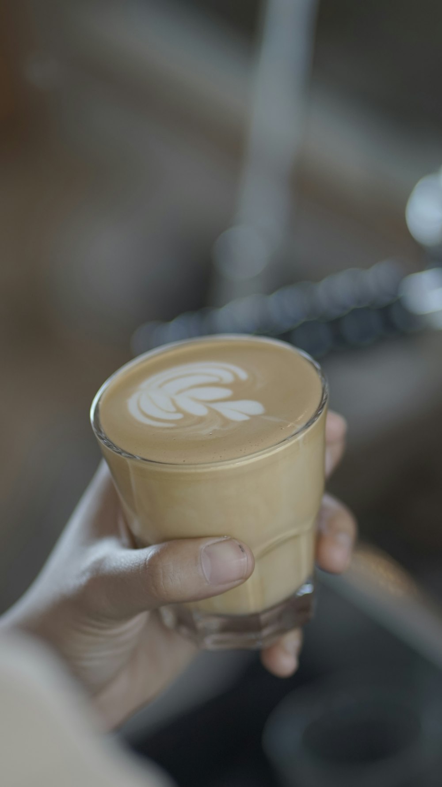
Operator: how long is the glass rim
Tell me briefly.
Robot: around 8 cm
